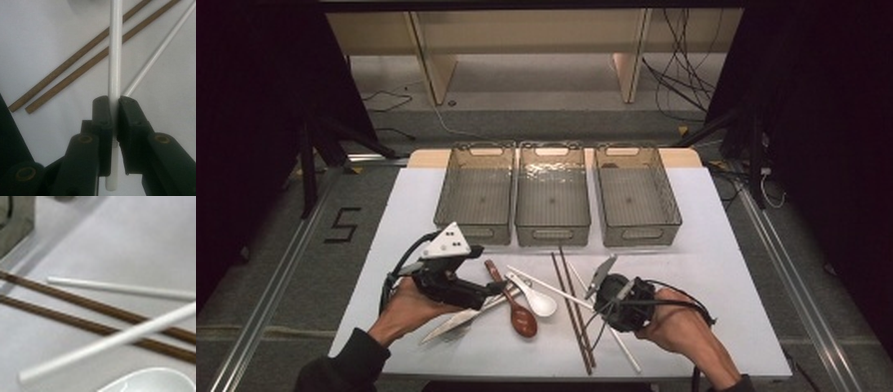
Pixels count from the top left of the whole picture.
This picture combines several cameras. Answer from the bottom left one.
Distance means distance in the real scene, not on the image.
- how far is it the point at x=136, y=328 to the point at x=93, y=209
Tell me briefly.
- Looks like 13.6 cm.
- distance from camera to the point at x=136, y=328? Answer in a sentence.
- It's 26.3 cm away.
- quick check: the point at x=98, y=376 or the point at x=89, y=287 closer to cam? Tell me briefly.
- Looks like the point at x=98, y=376.
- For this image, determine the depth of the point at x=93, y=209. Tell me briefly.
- 36.3 cm from the camera.
